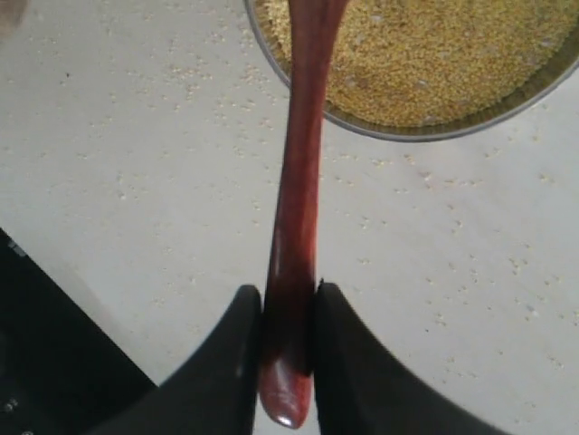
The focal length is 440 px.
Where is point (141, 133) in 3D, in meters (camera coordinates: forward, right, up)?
(0.288, -0.094, 0.042)

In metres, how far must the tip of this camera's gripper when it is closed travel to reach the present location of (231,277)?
0.181

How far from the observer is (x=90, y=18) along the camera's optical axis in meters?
0.277

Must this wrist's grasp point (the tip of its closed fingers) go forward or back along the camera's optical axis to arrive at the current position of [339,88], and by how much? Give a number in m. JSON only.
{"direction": "forward", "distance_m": 0.077}

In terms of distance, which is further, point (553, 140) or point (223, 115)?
point (223, 115)

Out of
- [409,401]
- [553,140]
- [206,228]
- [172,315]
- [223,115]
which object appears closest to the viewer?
[409,401]

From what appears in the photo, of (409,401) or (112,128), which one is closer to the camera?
(409,401)

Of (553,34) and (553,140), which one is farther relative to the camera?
(553,140)

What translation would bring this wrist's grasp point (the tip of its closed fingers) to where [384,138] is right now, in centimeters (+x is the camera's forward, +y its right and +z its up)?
(5.9, 4.0, 5.6)

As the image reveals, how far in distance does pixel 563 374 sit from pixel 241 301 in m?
0.230

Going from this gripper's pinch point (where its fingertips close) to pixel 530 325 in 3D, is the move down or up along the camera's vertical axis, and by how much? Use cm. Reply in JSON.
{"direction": "down", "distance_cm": 3.8}

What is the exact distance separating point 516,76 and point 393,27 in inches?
2.11

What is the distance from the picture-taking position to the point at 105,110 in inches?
11.44

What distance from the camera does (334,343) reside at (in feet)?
0.283

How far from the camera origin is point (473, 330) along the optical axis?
10.16 inches

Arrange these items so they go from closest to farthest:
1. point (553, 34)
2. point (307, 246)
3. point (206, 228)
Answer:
point (307, 246) → point (553, 34) → point (206, 228)

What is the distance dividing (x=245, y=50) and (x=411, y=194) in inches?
4.88

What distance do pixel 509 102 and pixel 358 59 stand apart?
2.47 inches

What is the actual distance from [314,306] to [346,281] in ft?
0.567

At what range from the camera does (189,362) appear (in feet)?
0.262

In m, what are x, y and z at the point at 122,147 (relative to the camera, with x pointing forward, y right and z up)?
(0.294, -0.108, 0.034)

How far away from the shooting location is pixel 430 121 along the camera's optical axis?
0.616 ft

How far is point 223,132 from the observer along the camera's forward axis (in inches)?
10.68

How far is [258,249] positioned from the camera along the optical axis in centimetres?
28.5

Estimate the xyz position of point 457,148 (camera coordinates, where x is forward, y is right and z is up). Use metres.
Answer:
(0.236, 0.089, 0.026)

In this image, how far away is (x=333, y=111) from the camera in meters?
0.192

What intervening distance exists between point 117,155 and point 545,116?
0.251 metres
